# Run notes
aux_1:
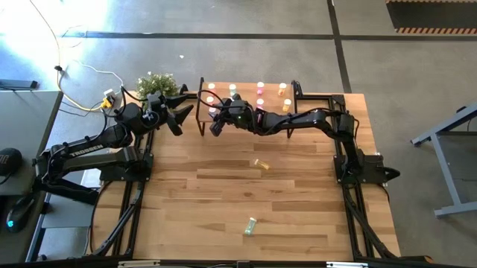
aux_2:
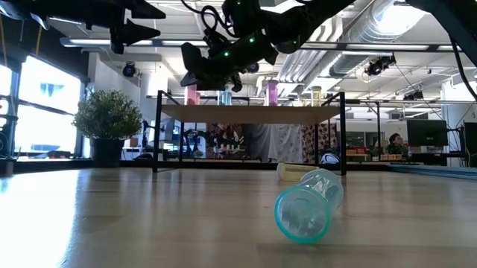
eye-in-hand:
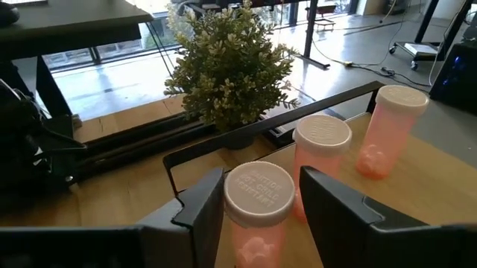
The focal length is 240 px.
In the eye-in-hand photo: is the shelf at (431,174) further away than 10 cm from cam Yes
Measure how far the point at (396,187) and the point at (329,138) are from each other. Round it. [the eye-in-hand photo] About 9 cm
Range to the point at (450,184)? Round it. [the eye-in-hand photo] About 17 cm
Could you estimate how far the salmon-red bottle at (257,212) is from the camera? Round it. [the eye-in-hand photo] About 9 cm
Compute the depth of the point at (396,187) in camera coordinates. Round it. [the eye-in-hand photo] About 16 cm
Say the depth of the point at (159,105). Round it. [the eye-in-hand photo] About 54 cm
